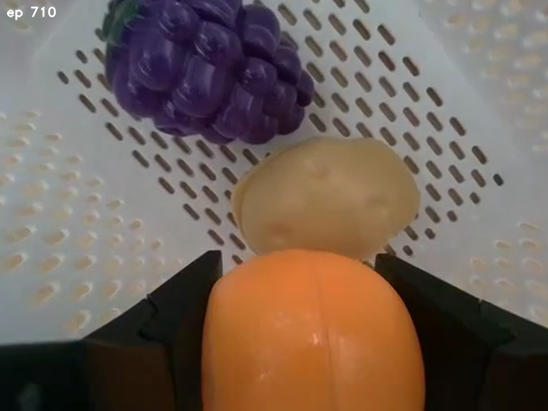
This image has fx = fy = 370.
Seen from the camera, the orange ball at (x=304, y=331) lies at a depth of 0.07 meters.
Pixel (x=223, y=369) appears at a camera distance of 0.07 meters.
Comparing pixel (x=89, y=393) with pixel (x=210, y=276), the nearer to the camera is pixel (x=89, y=393).
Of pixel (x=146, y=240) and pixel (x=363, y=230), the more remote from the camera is pixel (x=146, y=240).
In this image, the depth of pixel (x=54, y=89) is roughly 0.14 meters.
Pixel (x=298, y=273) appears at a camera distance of 0.08 meters.
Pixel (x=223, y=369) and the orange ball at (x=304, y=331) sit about 0.02 meters from each other.
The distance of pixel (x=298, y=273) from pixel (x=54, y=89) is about 0.12 meters.
